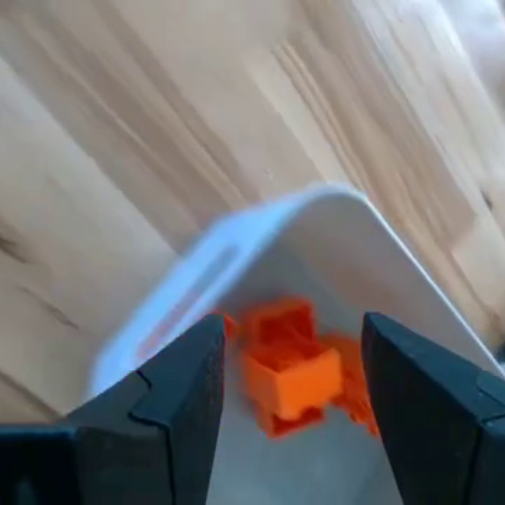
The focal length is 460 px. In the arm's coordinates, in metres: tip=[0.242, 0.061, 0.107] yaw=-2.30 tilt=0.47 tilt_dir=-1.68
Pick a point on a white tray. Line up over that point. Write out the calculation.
White tray: at (261, 240)
Where the gripper would land: (190, 276)
Error right in the picture ≈ 0.008 m
Error up in the picture ≈ 0.019 m
Picture right, in the arm's axes = (cos(yaw), sin(yaw)) = (cos(-2.30), sin(-2.30)) = (-0.666, -0.746)
Picture up, in the arm's axes = (-sin(yaw), cos(yaw)) = (0.746, -0.666)
Move = error right × picture right + error up × picture up = 0.008 × (-0.666, -0.746) + 0.019 × (0.746, -0.666) = (0.009, -0.019) m
New position = tip + move = (0.242, 0.061) + (0.009, -0.019) = (0.251, 0.042) m
Distance to move = √(0.009² + (-0.019)²) = 0.021 m
Lined up to begin with (within 0.02 m)? 0.021 ≥ 0.02, so no
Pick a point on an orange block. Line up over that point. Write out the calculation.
Orange block: at (288, 372)
Where the gripper would land: (190, 276)
Error right in the picture ≈ 0.032 m
Error up in the picture ≈ -0.037 m
Picture right, in the arm's axes = (cos(yaw), sin(yaw)) = (cos(-2.30), sin(-2.30)) = (-0.666, -0.746)
Picture up, in the arm's axes = (-sin(yaw), cos(yaw)) = (0.746, -0.666)
Move = error right × picture right + error up × picture up = 0.032 × (-0.666, -0.746) + (-0.037) × (0.746, -0.666) = (-0.049, 0.001) m
New position = tip + move = (0.242, 0.061) + (-0.049, 0.001) = (0.193, 0.062) m
Distance to move = √((-0.049)² + 0.001²) = 0.049 m
Lined up to begin with (within 0.02 m)? 0.049 ≥ 0.02, so no
